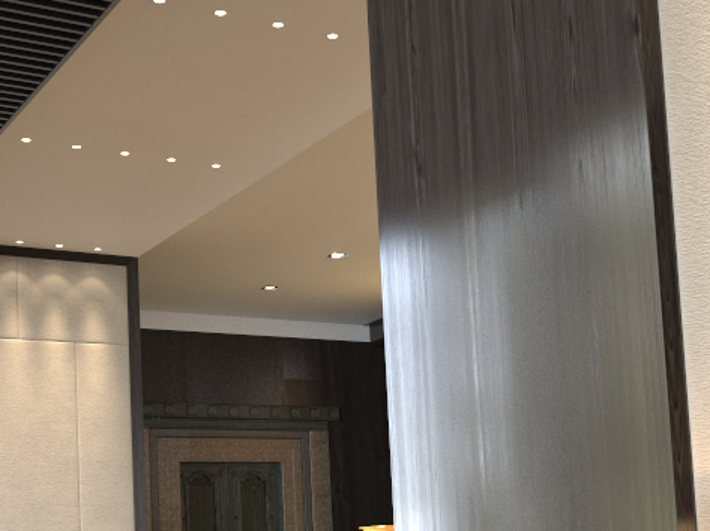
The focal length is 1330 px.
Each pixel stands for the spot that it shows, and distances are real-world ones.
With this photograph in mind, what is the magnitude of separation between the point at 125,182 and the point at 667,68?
7.16m

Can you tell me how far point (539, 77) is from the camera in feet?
11.8

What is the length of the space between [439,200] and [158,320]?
11746 millimetres

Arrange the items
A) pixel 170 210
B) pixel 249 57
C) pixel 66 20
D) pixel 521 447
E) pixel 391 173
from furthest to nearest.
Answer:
pixel 170 210, pixel 249 57, pixel 66 20, pixel 391 173, pixel 521 447

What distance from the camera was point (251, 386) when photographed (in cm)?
1581

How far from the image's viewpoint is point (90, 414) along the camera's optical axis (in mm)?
11646

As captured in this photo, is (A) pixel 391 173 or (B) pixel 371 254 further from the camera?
(B) pixel 371 254

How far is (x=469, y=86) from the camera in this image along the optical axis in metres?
3.89

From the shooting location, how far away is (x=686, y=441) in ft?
10.1

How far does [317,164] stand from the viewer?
10.5 m

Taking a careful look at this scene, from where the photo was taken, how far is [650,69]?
10.7 feet

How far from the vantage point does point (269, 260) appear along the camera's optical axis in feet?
43.8

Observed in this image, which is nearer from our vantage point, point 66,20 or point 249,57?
point 66,20

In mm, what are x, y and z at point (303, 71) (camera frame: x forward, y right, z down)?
(8089, -290, -1128)

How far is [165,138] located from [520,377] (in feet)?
19.6

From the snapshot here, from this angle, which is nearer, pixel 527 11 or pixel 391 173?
pixel 527 11

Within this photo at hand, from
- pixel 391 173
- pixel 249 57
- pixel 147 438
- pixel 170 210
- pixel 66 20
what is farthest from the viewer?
pixel 147 438

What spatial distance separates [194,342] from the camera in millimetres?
15584

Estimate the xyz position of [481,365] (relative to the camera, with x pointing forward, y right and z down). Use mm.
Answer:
(3715, 353, 278)

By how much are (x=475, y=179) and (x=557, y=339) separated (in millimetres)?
615

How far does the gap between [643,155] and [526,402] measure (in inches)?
29.2

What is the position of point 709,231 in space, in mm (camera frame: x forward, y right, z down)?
(3261, 874, -86)

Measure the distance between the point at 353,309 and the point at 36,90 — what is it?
8.54 metres
